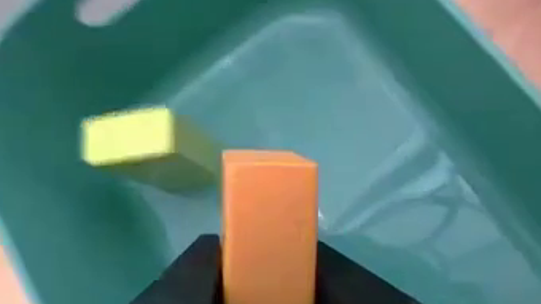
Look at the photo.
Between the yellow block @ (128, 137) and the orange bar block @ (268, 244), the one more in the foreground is the orange bar block.
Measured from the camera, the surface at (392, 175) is 19.8 centimetres away.
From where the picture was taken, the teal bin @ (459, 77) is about 17.4 centimetres away.
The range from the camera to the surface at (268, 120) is 20.9 centimetres.
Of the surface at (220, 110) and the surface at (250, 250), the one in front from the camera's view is the surface at (250, 250).
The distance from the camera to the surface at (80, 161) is 18.6 centimetres.
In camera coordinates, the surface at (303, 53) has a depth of 21.2 centimetres.
